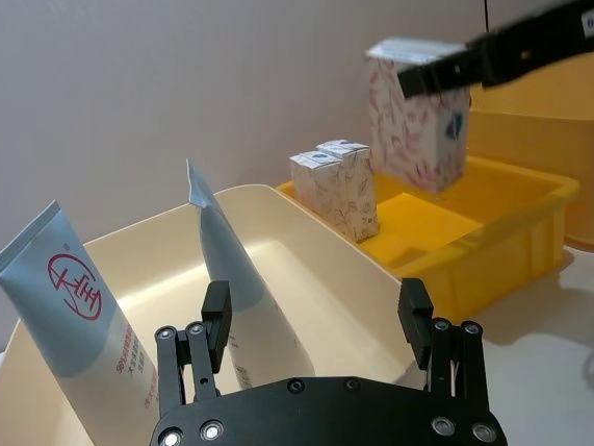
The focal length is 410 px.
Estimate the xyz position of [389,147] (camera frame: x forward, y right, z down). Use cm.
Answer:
(30.2, 6.9, -5.6)

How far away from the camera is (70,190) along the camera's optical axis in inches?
16.56

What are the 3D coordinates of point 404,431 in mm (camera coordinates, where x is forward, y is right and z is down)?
(107, 28, 55)

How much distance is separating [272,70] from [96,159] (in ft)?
0.693

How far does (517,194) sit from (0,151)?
0.478 m

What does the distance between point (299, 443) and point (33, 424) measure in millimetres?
257

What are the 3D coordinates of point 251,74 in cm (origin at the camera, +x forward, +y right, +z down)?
(45.1, -5.1, -16.4)

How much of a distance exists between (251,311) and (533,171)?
27.6 cm

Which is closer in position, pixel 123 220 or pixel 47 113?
pixel 47 113

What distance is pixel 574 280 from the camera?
31.5 centimetres

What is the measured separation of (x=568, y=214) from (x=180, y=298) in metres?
0.376

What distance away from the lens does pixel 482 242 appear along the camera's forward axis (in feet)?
0.899

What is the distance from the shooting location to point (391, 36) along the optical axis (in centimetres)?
49.9

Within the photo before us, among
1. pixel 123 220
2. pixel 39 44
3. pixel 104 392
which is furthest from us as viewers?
pixel 123 220

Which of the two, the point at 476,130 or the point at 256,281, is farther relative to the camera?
the point at 476,130

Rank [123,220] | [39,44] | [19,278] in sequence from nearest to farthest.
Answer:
[19,278]
[39,44]
[123,220]

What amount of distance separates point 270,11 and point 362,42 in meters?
0.118

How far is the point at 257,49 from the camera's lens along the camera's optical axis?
445 mm

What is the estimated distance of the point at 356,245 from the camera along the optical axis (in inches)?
11.53

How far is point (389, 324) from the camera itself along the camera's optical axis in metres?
0.269

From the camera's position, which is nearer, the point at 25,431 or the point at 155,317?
the point at 25,431

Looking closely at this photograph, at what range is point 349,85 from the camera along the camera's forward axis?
1.635 feet

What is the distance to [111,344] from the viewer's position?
0.210 metres
